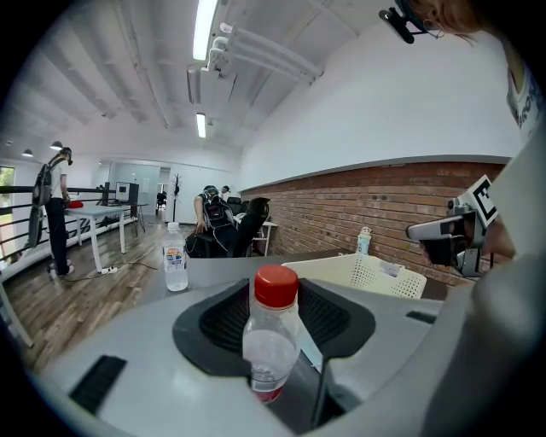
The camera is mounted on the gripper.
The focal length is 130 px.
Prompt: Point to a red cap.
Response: (276, 287)

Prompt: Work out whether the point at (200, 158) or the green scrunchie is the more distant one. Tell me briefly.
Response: I don't see a green scrunchie.

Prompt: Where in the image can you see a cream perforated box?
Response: (376, 273)

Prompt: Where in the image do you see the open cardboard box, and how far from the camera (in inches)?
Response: I can't answer that: there isn't an open cardboard box in the photo.

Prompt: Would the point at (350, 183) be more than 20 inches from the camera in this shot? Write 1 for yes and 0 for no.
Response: 1

